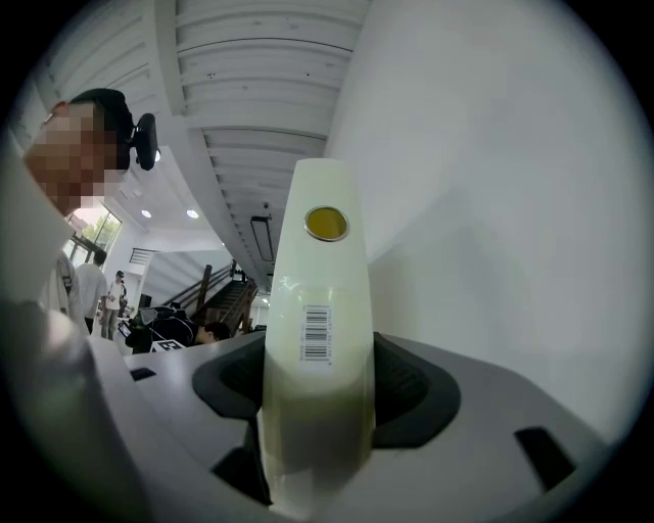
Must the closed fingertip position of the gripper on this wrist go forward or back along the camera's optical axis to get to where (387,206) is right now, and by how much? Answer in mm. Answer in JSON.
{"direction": "forward", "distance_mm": 151}

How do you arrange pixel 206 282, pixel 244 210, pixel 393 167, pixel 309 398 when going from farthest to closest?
pixel 206 282 → pixel 244 210 → pixel 393 167 → pixel 309 398

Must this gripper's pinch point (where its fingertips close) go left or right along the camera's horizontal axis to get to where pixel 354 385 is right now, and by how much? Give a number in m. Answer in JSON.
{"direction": "right", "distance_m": 0.022}

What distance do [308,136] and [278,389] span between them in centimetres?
165.7

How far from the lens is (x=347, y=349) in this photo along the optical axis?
0.07 m

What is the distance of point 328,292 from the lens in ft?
0.29

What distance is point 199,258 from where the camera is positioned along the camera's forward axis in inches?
154.24

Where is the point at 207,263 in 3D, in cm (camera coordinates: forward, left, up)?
(421.8, 378.2, -17.2)

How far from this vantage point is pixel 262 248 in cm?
236.9

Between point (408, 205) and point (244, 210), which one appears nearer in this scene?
point (408, 205)

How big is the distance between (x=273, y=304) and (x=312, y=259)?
3.6 centimetres

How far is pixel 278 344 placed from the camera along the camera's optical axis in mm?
75

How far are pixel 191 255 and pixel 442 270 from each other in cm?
533.5

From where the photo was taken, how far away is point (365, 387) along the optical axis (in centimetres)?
6.8

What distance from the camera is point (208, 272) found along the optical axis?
4.16 m

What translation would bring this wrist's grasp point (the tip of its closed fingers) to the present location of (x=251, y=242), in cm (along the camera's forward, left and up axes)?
(285.7, 151.7, 36.1)

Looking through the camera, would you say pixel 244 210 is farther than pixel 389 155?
Yes

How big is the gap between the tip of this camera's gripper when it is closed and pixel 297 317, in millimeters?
33

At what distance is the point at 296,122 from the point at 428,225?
1258mm

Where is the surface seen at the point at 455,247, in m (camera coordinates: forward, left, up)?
(0.130, -0.131, 0.010)

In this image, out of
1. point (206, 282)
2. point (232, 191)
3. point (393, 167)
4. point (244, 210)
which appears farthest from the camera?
point (206, 282)

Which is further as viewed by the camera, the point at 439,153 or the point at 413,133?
the point at 413,133

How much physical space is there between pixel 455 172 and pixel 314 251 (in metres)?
0.18

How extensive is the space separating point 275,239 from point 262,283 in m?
2.58

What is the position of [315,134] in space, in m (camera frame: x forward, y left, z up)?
(1.176, 0.102, 1.117)

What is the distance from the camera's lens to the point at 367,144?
1.152 feet

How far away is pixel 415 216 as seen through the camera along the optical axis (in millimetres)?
191
